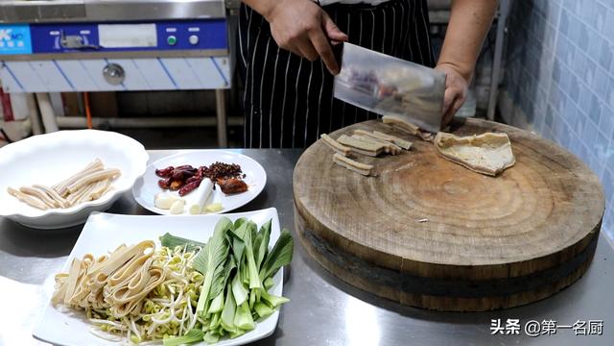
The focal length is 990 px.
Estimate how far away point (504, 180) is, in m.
1.43
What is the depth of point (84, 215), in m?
1.45
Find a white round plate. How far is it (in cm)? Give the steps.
Pixel: (198, 160)
Endpoints: (134, 184), (266, 175)
Apparent size = √((266 - 134)² + (184 - 175)²) = 132 px
True size ≈ 20.8 cm
Distance from the camera = focal length · true size / apparent size = 990 · 20.8 / 132 = 156.0 cm
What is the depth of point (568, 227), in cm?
131.5
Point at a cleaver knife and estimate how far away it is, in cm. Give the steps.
Pixel: (389, 86)
Endpoints: (337, 60), (442, 108)
Apparent size = √((442 - 337)² + (108 - 60)²) = 115 px
True size ≈ 18.3 cm
Distance from the camera = focal length · true size / apparent size = 990 · 18.3 / 115 = 157.5 cm
